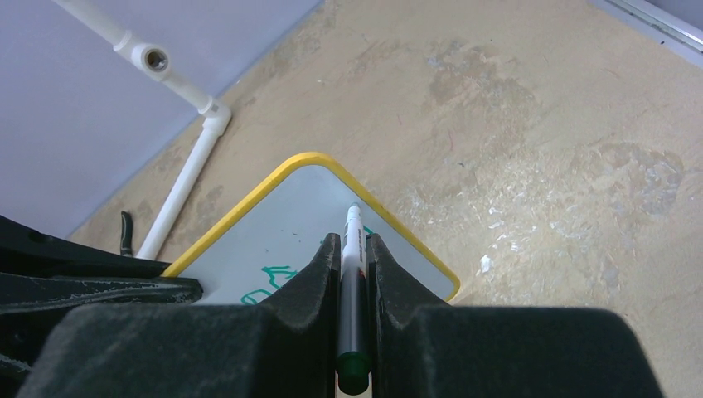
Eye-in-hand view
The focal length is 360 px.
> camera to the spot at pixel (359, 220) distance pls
The spot at pixel (359, 220) sits about 0.190 meters away.
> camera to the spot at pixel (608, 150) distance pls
The spot at pixel (608, 150) sits about 0.318 meters away.
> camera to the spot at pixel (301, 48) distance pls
The spot at pixel (301, 48) sits about 0.577 meters away.
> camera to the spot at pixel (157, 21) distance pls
The spot at pixel (157, 21) sits about 0.552 meters away.
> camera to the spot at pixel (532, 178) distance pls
The spot at pixel (532, 178) sits about 0.341 meters away.
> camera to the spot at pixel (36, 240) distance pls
The spot at pixel (36, 240) sits about 0.173 meters away.
